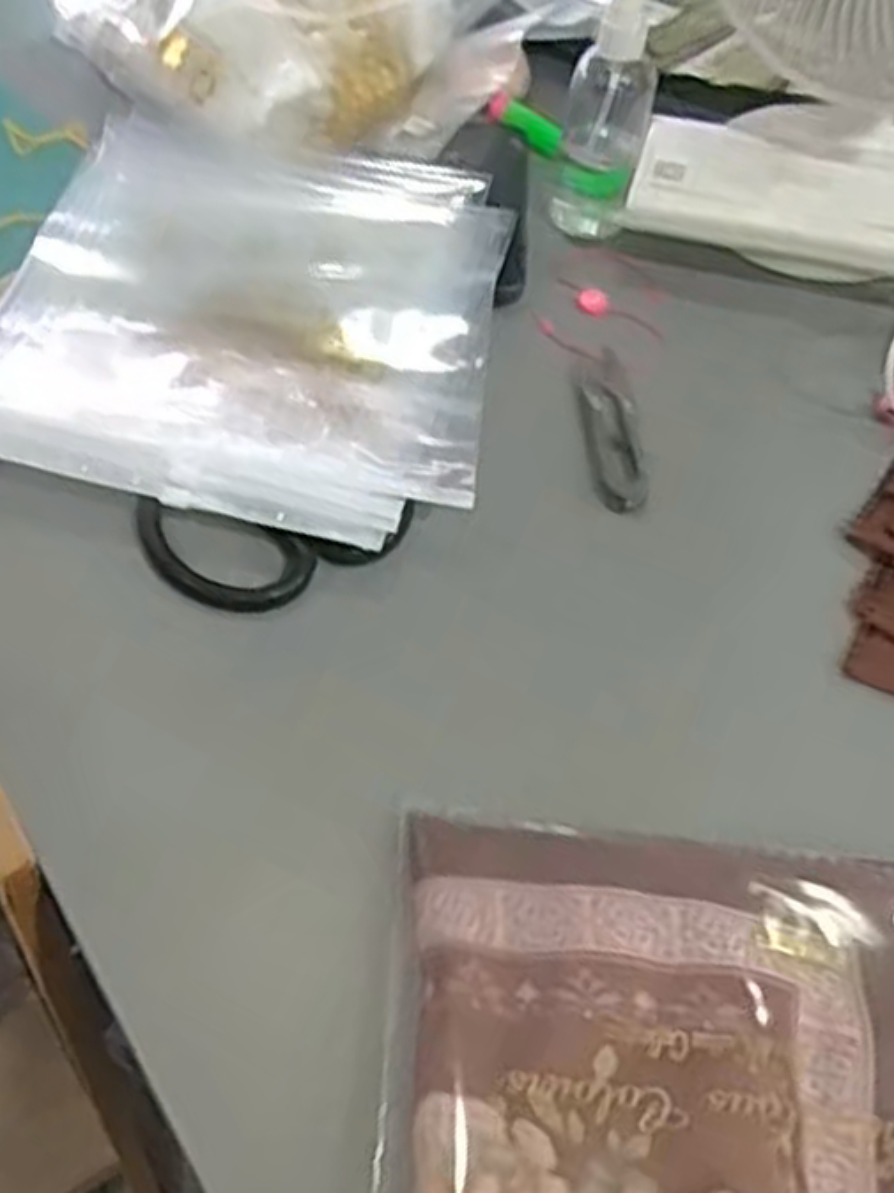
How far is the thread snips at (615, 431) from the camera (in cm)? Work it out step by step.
Edge pixels: (599, 350), (630, 514)
Physical size ≈ 7.5 cm
Size in pixels = sqrt((630 - 599)^2 + (514 - 350)^2) = 167 px
Focal length ≈ 1240 px
Distance = focal length * physical size / size in pixels = 1240 * 7.5 / 167 = 55.7 cm
